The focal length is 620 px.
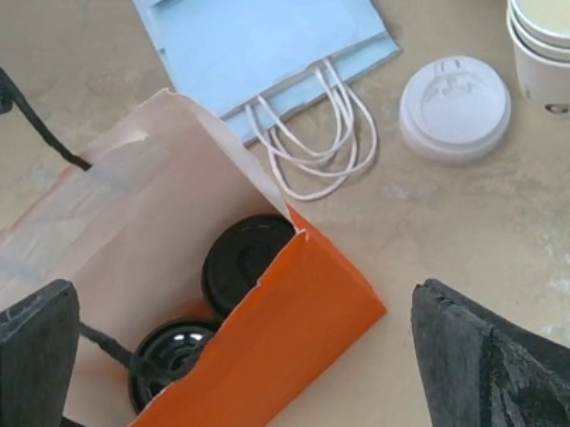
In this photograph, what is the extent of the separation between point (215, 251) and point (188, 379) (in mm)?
161

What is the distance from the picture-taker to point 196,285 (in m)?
0.48

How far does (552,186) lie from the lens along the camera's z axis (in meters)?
0.50

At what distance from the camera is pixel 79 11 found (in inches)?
28.67

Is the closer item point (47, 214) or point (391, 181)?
point (47, 214)

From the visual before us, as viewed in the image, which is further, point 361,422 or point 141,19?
point 141,19

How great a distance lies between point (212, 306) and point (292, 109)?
236mm

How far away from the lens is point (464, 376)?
0.12 m

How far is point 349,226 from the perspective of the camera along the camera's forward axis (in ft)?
1.78

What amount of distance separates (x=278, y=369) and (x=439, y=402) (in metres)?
0.28

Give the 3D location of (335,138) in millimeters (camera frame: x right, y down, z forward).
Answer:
(45, -69, 573)

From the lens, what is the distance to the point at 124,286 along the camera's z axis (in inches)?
16.70

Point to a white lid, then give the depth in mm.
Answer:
[456, 107], 515 mm

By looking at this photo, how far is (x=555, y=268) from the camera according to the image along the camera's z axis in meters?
0.48

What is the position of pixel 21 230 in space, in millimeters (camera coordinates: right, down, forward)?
(-147, 9, 334)

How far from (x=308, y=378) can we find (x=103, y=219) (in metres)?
0.21

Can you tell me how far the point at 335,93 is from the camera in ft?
1.90

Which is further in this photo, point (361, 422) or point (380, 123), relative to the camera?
point (380, 123)
